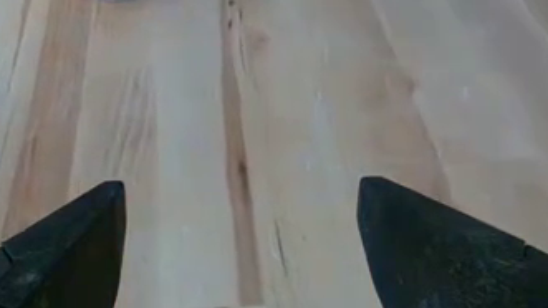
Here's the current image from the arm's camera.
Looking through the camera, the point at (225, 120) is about 28.0 centimeters away.
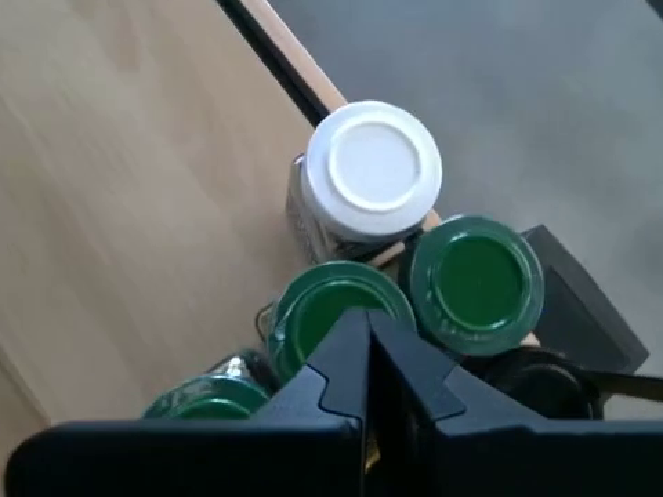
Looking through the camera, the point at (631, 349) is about 62.6 centimeters away.
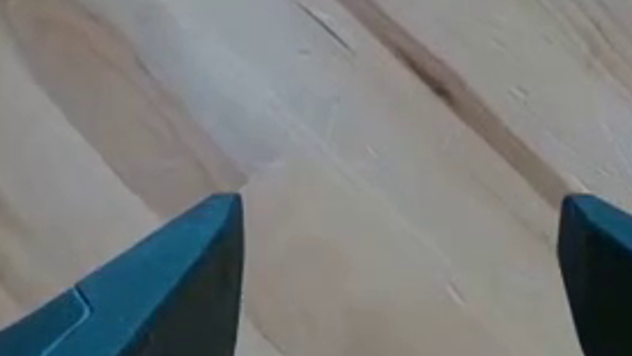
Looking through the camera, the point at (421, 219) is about 22.5 centimeters away.
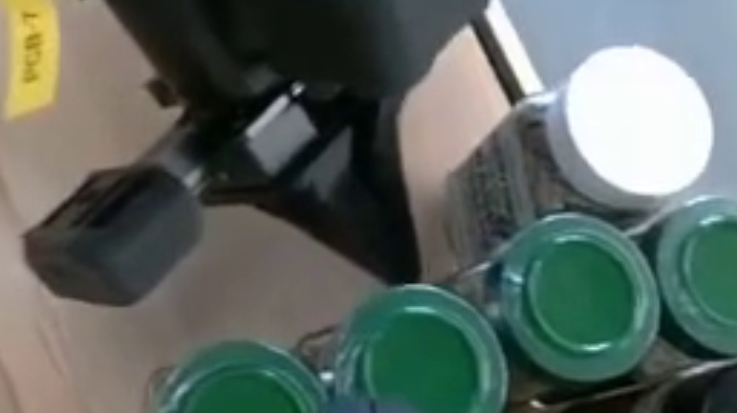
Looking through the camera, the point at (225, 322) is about 32.5 centimeters away.
